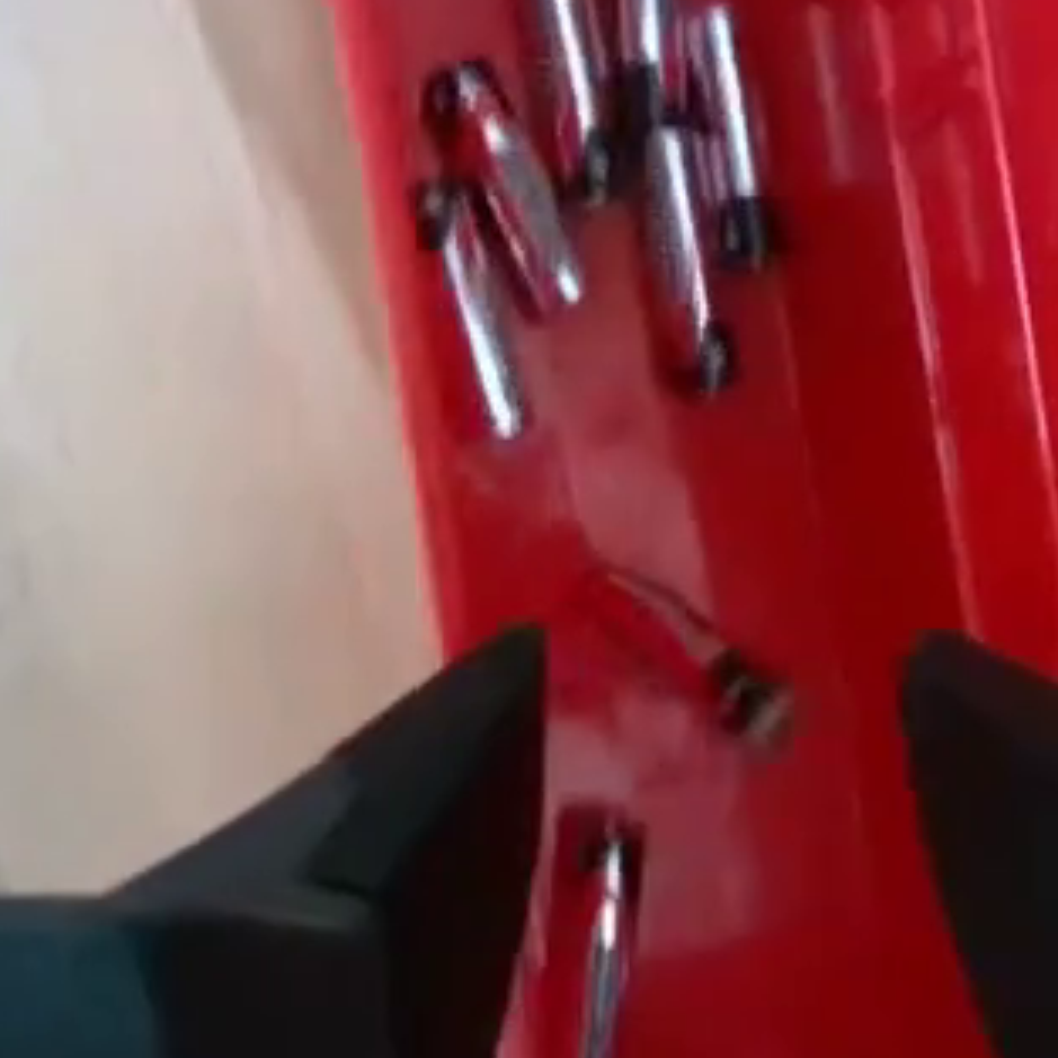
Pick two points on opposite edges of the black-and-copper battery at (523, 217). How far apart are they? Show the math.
True span ≈ 5.0 cm
Endpoints: (446, 70), (570, 306)
Span in the image = √((570 − 446)² + (306 − 70)²) = 267 px
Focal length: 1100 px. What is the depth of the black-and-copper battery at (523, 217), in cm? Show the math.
Distance = focal length × true span / span in the image = 1100 × 5.0 / 267 = 20.6 cm
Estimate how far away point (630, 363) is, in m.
0.217
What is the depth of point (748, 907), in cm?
22.2
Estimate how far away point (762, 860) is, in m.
0.223
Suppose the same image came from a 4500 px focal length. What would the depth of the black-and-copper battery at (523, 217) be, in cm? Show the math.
Distance = focal length × true span / span in the image = 4500 × 5.0 / 267 = 84.3 cm
